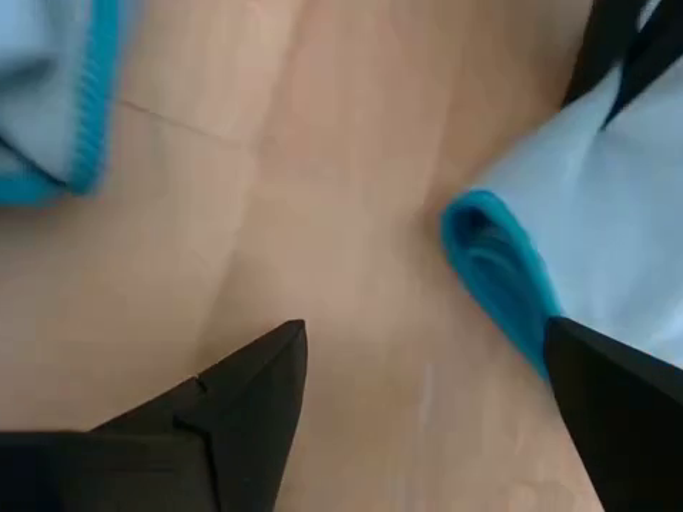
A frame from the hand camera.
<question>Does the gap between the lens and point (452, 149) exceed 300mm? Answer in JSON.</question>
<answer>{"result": false}</answer>
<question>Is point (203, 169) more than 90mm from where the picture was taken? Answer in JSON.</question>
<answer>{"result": true}</answer>
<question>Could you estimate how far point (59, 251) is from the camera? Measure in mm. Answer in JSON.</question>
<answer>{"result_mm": 101}</answer>
